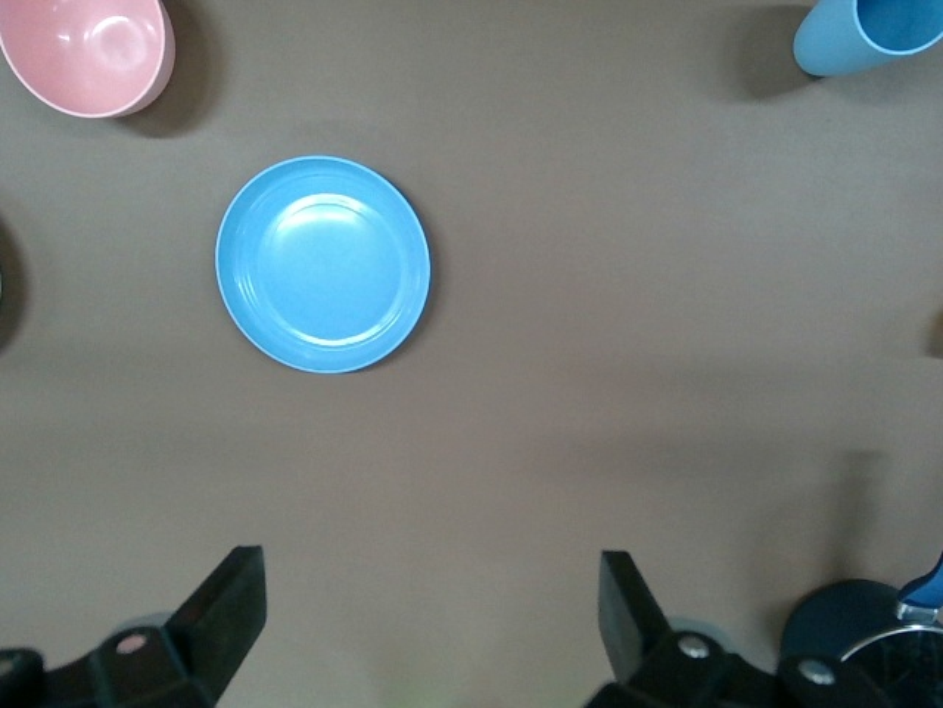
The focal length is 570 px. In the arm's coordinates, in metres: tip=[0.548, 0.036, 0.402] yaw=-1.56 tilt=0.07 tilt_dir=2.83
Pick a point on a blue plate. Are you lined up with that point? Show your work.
Blue plate: pixel (321, 250)
Going straight down, the gripper lands at: (469, 342)
Gap right in the image ≈ -0.138 m
Gap up in the image ≈ 0.091 m
Image right, in the arm's axes = (cos(yaw), sin(yaw)) = (cos(-1.56), sin(-1.56)) = (0.011, -1.000)
Image up, in the arm's axes = (-sin(yaw), cos(yaw)) = (1.000, 0.011)
Move = gap right × image right + gap up × image up = -0.138 × (0.011, -1.000) + 0.091 × (1.000, 0.011) = (0.089, 0.139) m
Target = tip + move = (0.548, 0.036) + (0.089, 0.139) = (0.637, 0.175) m
Length of the move = √(0.089² + 0.139²) = 0.165 m
Lined up (within 0.02 m)? 0.165 ≥ 0.02, so no
